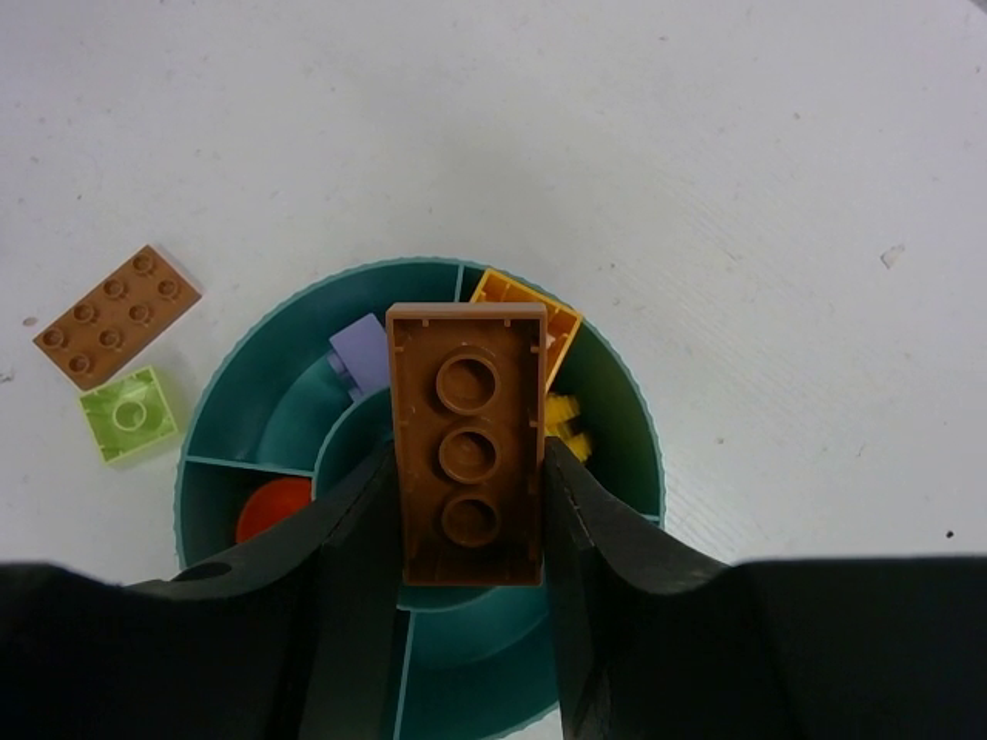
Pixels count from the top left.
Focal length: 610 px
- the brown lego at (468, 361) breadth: 1.2 inches
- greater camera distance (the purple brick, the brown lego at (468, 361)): the purple brick
